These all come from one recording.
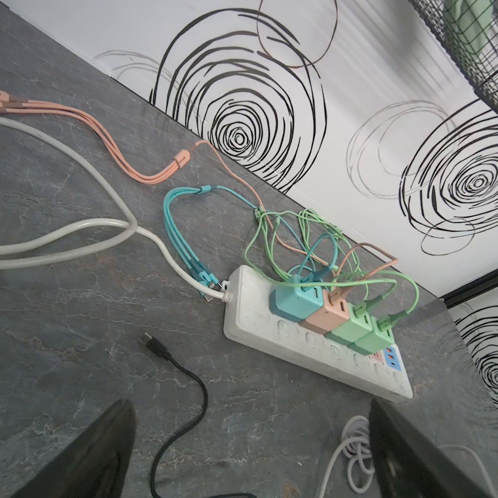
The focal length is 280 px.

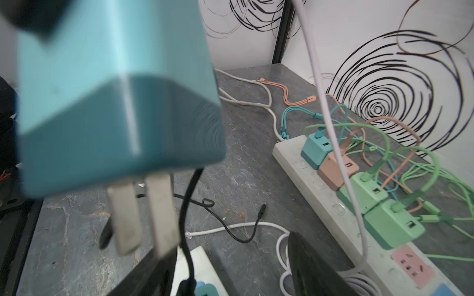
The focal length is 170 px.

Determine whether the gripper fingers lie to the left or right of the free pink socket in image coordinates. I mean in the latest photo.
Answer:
Left
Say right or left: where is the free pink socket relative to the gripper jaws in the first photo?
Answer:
Right
